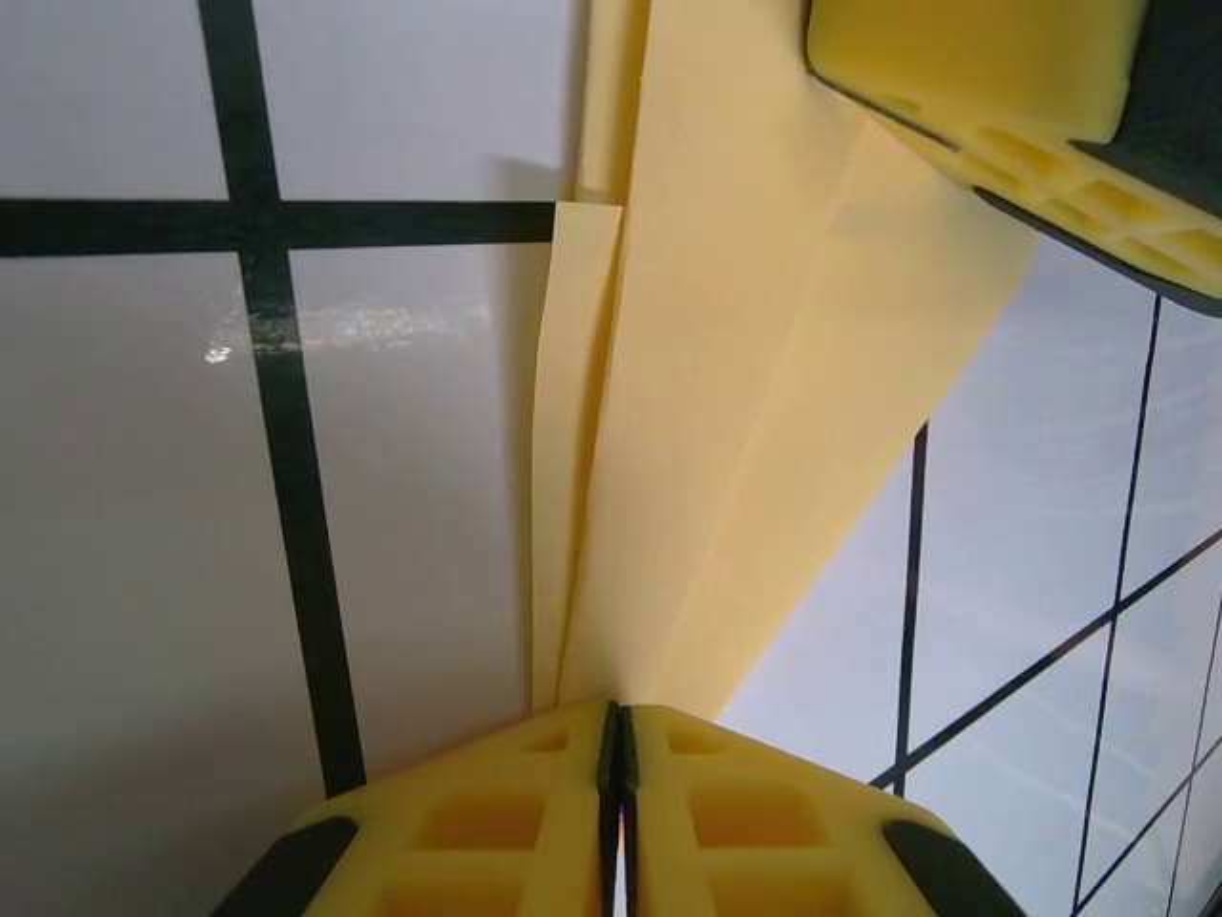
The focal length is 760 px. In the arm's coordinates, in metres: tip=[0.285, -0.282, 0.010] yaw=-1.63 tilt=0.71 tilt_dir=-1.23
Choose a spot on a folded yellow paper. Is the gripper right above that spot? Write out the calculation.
Folded yellow paper: at (764, 383)
Where the gripper would land: (606, 729)
Gap right in the image ≈ 0.025 m
Gap up in the image ≈ 0.042 m
Image right, in the arm's axes = (cos(yaw), sin(yaw)) = (cos(-1.63), sin(-1.63)) = (-0.059, -0.998)
Image up, in the arm's axes = (-sin(yaw), cos(yaw)) = (0.998, -0.059)
Move = gap right × image right + gap up × image up = 0.025 × (-0.059, -0.998) + 0.042 × (0.998, -0.059) = (0.040, -0.027) m
New position = tip + move = (0.285, -0.282) + (0.040, -0.027) = (0.325, -0.309) m
Length of the move = √(0.040² + (-0.027)²) = 0.048 m
Lined up (within 0.02 m)? 0.048 ≥ 0.02, so no
